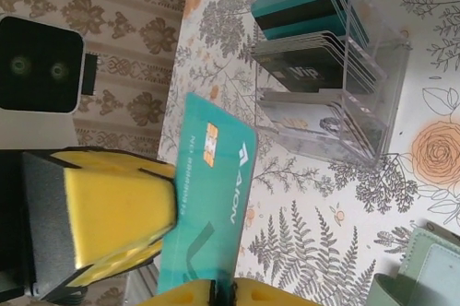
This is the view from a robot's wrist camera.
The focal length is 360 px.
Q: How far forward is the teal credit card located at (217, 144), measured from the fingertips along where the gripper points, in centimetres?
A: 1.3 centimetres ahead.
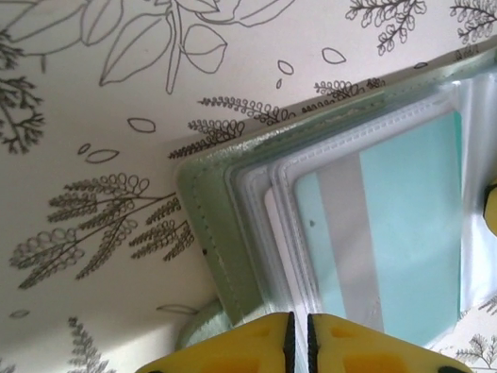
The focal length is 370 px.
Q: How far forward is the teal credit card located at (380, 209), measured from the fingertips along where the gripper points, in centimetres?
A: 2.2 centimetres ahead.
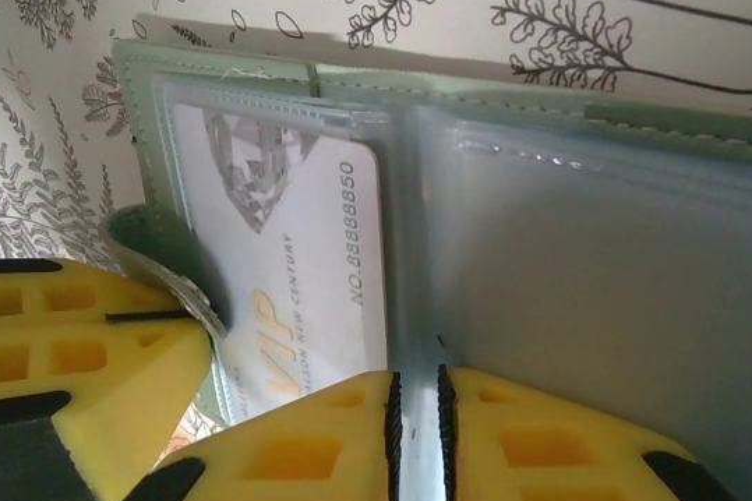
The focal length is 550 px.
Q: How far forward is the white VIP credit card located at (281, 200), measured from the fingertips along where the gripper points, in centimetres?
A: 1.9 centimetres ahead.
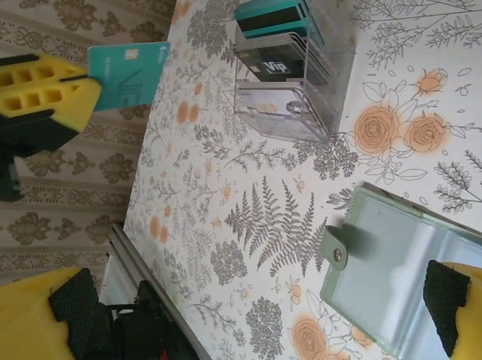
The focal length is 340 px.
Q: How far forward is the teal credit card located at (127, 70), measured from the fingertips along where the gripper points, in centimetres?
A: 18.1 centimetres ahead.
